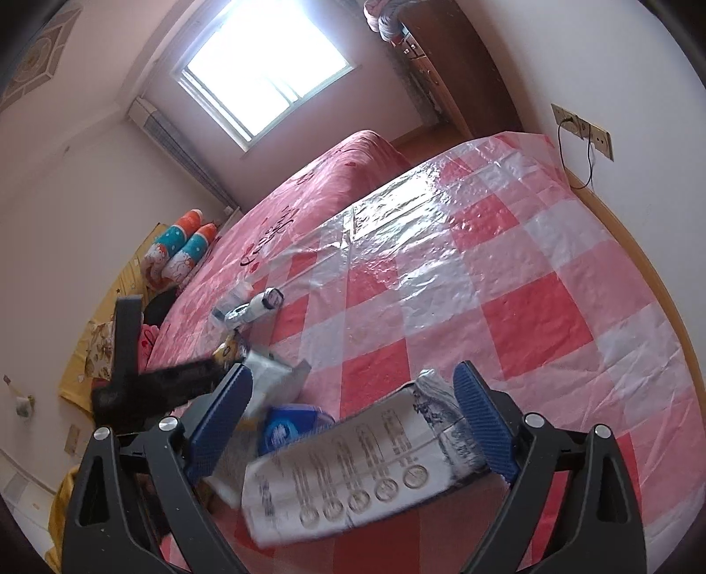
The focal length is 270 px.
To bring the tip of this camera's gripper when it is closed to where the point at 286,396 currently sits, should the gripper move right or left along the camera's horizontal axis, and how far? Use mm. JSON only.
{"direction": "left", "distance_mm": 55}

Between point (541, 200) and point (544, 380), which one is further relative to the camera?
point (541, 200)

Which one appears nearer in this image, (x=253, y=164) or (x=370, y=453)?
(x=370, y=453)

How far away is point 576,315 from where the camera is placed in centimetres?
11.6

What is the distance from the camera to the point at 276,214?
1.152 m

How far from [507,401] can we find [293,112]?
2753 mm

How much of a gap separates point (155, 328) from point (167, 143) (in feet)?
7.080

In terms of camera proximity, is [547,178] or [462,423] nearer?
[462,423]

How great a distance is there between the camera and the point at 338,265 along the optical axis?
12.40 inches

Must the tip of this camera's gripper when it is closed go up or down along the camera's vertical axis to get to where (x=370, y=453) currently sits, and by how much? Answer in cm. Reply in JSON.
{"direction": "down", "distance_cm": 3.9}

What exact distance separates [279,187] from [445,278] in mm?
1772

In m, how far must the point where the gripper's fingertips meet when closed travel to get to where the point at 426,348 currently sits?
0.065

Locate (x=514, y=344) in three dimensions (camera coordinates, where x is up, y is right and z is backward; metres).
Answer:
(-0.030, 0.092, -0.135)

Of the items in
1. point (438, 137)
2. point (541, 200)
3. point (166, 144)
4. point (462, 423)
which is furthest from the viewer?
point (166, 144)

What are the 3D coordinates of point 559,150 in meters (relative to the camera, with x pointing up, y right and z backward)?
(0.600, 0.865, -0.788)

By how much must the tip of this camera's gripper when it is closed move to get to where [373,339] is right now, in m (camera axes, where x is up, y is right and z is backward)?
(-0.001, 0.013, -0.081)

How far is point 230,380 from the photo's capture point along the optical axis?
0.314ft

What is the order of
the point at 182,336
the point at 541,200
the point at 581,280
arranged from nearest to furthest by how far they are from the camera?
the point at 581,280, the point at 541,200, the point at 182,336

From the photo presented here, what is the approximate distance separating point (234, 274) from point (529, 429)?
1054mm

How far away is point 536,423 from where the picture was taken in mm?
63

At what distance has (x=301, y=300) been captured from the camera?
1.050 ft

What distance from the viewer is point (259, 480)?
0.128 m

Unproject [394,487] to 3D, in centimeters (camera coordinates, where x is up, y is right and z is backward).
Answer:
(-8.6, 1.7, -9.6)

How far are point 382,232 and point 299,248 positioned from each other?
0.575 ft

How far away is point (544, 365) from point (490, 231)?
121 millimetres

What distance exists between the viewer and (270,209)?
52.29 inches

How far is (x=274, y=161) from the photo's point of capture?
250.0 cm
